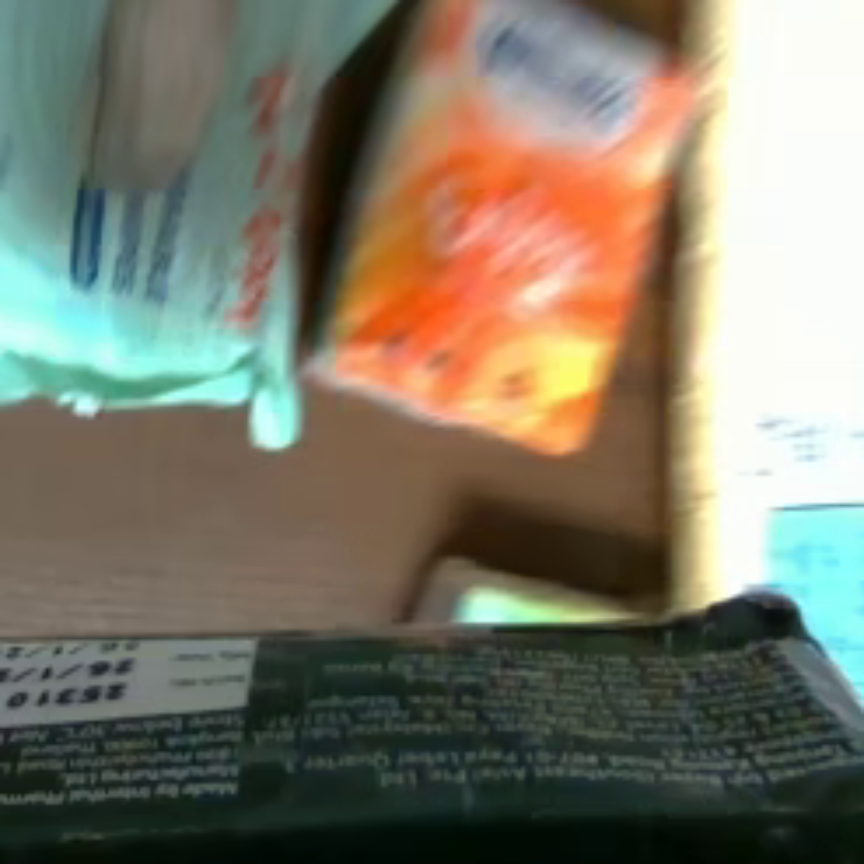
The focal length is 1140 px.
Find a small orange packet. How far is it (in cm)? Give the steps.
Location: (533, 117)
Opposite edges: (371, 168), (646, 251)
Span in pixels = √((646 − 371)² + (251 − 168)²) = 287 px
Real span ≈ 5.3 cm
Depth = focal length × real span / span in pixels = 1140 × 5.3 / 287 = 21.1 cm
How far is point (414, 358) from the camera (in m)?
0.20
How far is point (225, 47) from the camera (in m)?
0.18
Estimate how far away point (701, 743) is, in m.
0.07
